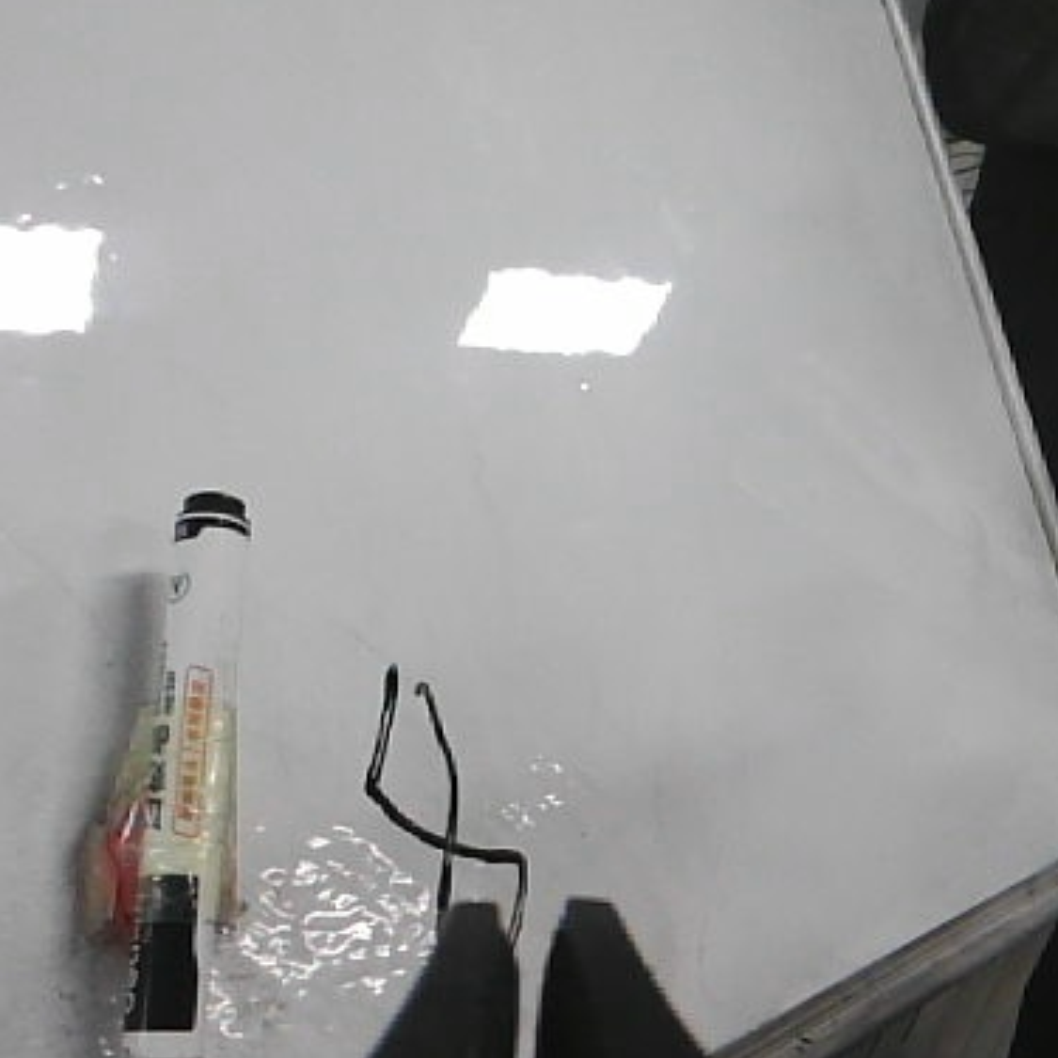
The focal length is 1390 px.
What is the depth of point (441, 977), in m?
0.097
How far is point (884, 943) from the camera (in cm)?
49.2
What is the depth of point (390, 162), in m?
0.400
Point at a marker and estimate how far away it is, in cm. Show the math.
Position in the image: (181, 876)
Endpoints: (139, 848), (231, 862)
Apparent size = √((231 - 139)² + (862 - 848)²) = 93 px
True size ≈ 1.9 cm
Depth = focal length · true size / apparent size = 1390 · 1.9 / 93 = 28.4 cm
